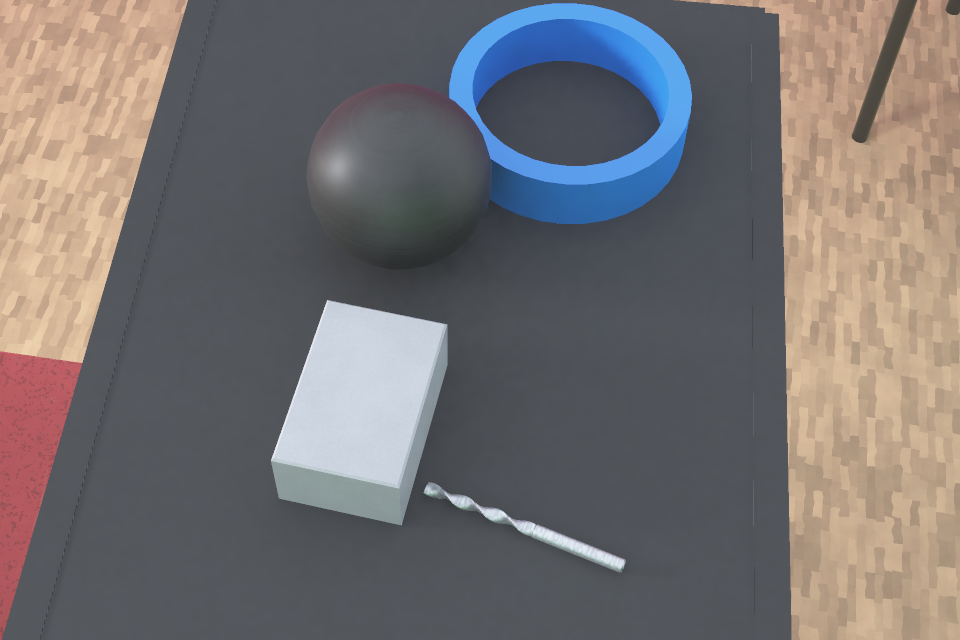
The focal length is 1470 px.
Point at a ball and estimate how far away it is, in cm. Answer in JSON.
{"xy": [399, 176], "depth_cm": 49.8}
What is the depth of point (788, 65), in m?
2.649
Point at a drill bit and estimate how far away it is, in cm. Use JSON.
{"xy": [532, 529], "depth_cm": 48.8}
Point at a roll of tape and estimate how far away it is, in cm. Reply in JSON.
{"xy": [595, 47], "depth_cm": 60.0}
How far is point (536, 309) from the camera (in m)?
0.541
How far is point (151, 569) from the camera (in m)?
0.482
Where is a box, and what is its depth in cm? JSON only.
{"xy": [361, 412], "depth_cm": 48.3}
